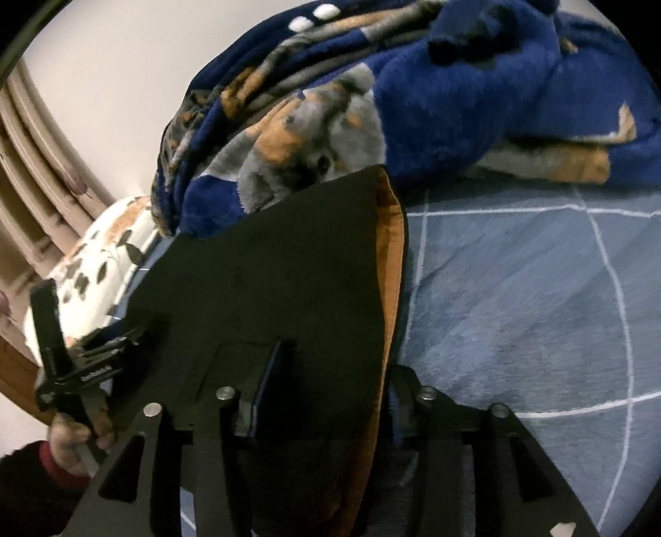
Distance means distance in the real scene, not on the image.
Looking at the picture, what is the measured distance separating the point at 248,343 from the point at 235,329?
0.061 ft

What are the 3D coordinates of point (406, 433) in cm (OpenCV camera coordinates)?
(2.3, 4.6, 6.5)

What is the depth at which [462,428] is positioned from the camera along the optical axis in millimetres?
61

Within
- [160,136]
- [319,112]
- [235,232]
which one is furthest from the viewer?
[160,136]

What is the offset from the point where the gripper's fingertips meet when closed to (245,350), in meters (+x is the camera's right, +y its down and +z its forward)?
(-0.050, 0.004, 0.009)

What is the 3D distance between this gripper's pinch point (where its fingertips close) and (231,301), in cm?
8.1

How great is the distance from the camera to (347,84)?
0.133m

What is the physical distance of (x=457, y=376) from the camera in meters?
0.096

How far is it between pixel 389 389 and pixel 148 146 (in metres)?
0.710

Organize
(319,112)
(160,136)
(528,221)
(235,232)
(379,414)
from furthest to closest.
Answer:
1. (160,136)
2. (235,232)
3. (319,112)
4. (528,221)
5. (379,414)

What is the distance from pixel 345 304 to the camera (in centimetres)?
12.0

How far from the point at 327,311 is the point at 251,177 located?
5.31 inches

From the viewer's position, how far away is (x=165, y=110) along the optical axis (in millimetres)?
361

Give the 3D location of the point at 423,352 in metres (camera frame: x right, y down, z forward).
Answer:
(0.044, 0.034, 0.111)

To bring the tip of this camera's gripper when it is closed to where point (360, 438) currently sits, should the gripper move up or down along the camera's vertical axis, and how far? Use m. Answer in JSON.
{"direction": "down", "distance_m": 0.023}

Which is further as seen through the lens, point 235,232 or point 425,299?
point 235,232

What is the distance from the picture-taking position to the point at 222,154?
0.212m

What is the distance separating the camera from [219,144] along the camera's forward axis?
0.704ft

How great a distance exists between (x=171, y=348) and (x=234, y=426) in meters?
0.146

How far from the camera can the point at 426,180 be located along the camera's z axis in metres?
0.155

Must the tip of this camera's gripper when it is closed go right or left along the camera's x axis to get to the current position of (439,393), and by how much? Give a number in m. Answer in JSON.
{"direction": "right", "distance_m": 0.038}

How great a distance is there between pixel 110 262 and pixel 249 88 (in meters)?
0.498

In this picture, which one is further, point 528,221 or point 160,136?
point 160,136

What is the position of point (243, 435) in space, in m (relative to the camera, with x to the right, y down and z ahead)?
(-0.025, 0.046, 0.063)

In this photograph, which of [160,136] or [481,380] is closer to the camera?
[481,380]

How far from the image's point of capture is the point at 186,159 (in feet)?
0.719

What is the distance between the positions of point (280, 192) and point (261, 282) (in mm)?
80
